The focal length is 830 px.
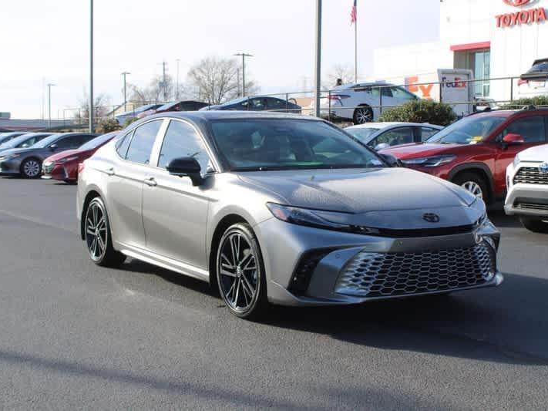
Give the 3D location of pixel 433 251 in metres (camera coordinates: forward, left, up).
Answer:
(5.53, -1.07, -0.31)

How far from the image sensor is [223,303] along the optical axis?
6659mm

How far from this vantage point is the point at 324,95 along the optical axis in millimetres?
30566

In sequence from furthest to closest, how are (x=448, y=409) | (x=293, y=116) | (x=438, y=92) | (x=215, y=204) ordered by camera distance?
(x=438, y=92)
(x=293, y=116)
(x=215, y=204)
(x=448, y=409)

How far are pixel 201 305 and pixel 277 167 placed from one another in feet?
4.12

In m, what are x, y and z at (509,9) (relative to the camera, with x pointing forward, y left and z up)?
(46.50, -13.21, 11.00)

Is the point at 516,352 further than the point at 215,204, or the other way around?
the point at 215,204

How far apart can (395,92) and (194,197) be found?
80.4 feet

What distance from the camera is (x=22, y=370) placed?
4.91 m

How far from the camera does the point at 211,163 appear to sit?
257 inches

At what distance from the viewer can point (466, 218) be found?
573 cm

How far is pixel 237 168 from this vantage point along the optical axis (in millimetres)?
6385

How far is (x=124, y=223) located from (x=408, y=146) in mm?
6846

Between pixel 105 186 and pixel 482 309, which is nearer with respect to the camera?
pixel 482 309

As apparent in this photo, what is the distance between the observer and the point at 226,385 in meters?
4.60

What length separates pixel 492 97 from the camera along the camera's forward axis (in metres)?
43.3

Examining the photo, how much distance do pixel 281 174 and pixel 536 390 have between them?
8.44ft

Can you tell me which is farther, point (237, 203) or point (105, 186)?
point (105, 186)

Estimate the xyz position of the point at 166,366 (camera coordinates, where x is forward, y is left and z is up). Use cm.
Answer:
(496, 64, -96)

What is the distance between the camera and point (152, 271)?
8188mm

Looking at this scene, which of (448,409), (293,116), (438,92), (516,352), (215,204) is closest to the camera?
(448,409)

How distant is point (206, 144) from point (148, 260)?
4.25 ft

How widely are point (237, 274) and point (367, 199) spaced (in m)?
1.11
